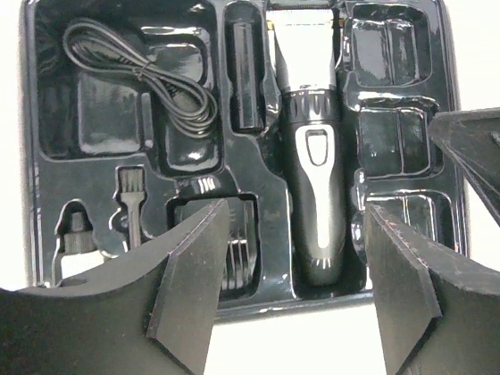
Query: If this image were spun half a turn, would the gripper appear right of the small brush @ [130, 205]?
Result: no
Query: If the robot exchanged the positions of the black-and-silver hair clipper @ [312, 156] and the small brush @ [130, 205], would the black-and-silver hair clipper @ [312, 156] appear on the left or right of the small brush @ [130, 205]?
Result: left
Query: If the robot grabbed at the view's centre and missed the black moulded tray @ [34, 129], which way should the next attempt move, right or left?
Result: left
Query: Moving the black moulded tray @ [34, 129] away from the photo's centre by pushing: which side is the pusher on, left or right?
Result: right
